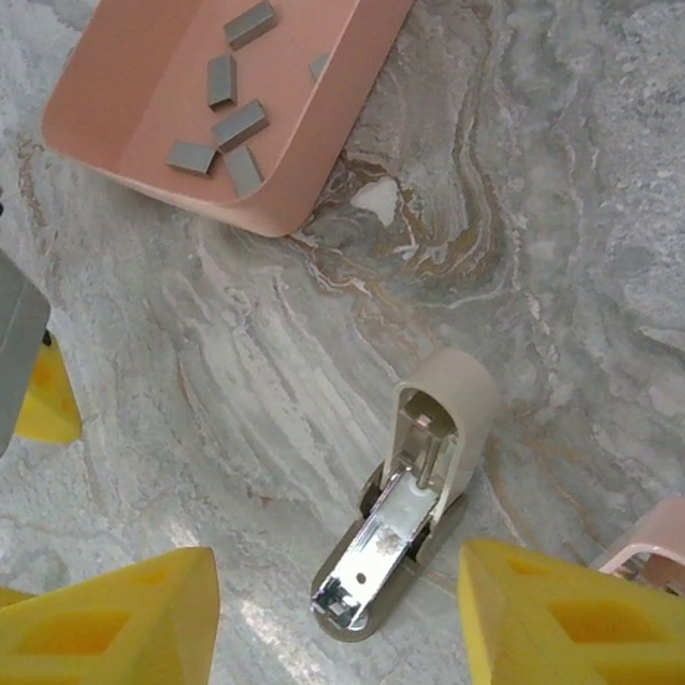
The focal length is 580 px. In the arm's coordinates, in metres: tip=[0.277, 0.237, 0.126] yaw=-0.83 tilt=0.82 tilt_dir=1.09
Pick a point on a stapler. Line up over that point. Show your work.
Stapler: at (400, 507)
Spot straight below the gripper: (442, 554)
Error right in the picture ≈ -0.011 m
Error up in the picture ≈ 0.014 m
Picture right, in the arm's axes = (cos(yaw), sin(yaw)) = (cos(-0.83), sin(-0.83)) = (0.675, -0.738)
Picture up, in the arm's axes = (-sin(yaw), cos(yaw)) = (0.738, 0.675)
Move = error right × picture right + error up × picture up = -0.011 × (0.675, -0.738) + 0.014 × (0.738, 0.675) = (0.003, 0.018) m
New position = tip + move = (0.277, 0.237) + (0.003, 0.018) = (0.280, 0.255) m
Length of the move = √(0.003² + 0.018²) = 0.018 m
Lined up to begin with (within 0.02 m)? 0.018 < 0.02, so yes
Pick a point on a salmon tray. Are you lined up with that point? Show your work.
Salmon tray: at (138, 88)
Spot straight below the gripper: (442, 554)
Error right in the picture ≈ -0.134 m
Error up in the picture ≈ 0.223 m
Picture right, in the arm's axes = (cos(yaw), sin(yaw)) = (cos(-0.83), sin(-0.83)) = (0.675, -0.738)
Picture up, in the arm's axes = (-sin(yaw), cos(yaw)) = (0.738, 0.675)
Move = error right × picture right + error up × picture up = -0.134 × (0.675, -0.738) + 0.223 × (0.738, 0.675) = (0.074, 0.249) m
New position = tip + move = (0.277, 0.237) + (0.074, 0.249) = (0.351, 0.486) m
Length of the move = √(0.074² + 0.249²) = 0.260 m
Lined up (within 0.02 m)? 0.260 ≥ 0.02, so no
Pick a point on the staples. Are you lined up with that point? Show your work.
Staples: at (238, 127)
Spot straight below the gripper: (442, 554)
Error right in the picture ≈ -0.078 m
Error up in the picture ≈ 0.185 m
Picture right, in the arm's axes = (cos(yaw), sin(yaw)) = (cos(-0.83), sin(-0.83)) = (0.675, -0.738)
Picture up, in the arm's axes = (-sin(yaw), cos(yaw)) = (0.738, 0.675)
Move = error right × picture right + error up × picture up = -0.078 × (0.675, -0.738) + 0.185 × (0.738, 0.675) = (0.084, 0.182) m
New position = tip + move = (0.277, 0.237) + (0.084, 0.182) = (0.361, 0.419) m
Length of the move = √(0.084² + 0.182²) = 0.200 m
Lined up (within 0.02 m)? 0.200 ≥ 0.02, so no
